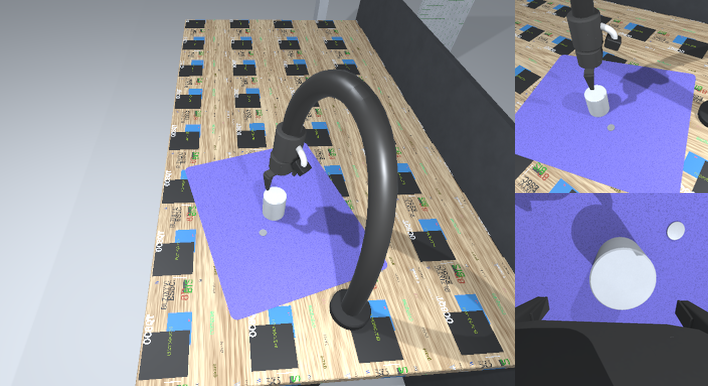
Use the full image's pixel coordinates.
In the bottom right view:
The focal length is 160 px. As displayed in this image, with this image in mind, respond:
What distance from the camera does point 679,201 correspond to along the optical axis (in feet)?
0.61

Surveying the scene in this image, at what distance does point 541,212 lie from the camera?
0.19 meters

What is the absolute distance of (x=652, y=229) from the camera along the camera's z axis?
198 mm

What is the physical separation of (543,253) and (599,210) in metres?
0.09

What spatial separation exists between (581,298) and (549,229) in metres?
0.10

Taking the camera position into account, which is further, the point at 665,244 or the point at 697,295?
the point at 697,295

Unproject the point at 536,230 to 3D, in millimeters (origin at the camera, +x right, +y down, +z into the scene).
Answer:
(-92, -73, 198)

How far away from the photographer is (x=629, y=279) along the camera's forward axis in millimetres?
148

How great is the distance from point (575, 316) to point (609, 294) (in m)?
0.12

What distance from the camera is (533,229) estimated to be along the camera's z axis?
0.649 feet

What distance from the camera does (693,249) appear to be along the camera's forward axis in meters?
0.21

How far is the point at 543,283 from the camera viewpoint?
229mm

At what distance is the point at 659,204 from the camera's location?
0.612 ft

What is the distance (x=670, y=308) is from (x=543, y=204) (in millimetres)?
218

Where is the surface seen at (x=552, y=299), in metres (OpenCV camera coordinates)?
(-0.088, 0.015, 0.240)
